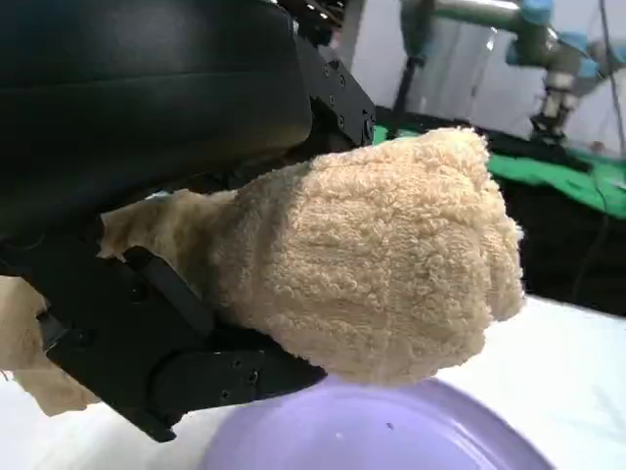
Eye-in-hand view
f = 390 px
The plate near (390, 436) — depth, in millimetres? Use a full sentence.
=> The range from the camera to the plate near (390, 436) is 239 mm.
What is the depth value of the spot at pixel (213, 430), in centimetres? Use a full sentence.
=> The z-distance from the camera to the spot at pixel (213, 430) is 23.0 cm.
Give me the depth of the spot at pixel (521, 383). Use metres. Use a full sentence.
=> From the viewpoint of this photo, the spot at pixel (521, 383) is 0.317 m away.
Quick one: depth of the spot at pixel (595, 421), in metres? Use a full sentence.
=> From the viewpoint of this photo, the spot at pixel (595, 421) is 0.289 m away.
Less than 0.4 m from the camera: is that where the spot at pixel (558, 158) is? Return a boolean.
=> false
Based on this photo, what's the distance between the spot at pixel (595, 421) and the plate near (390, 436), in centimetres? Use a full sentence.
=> The distance of the spot at pixel (595, 421) from the plate near (390, 436) is about 17.3 cm.
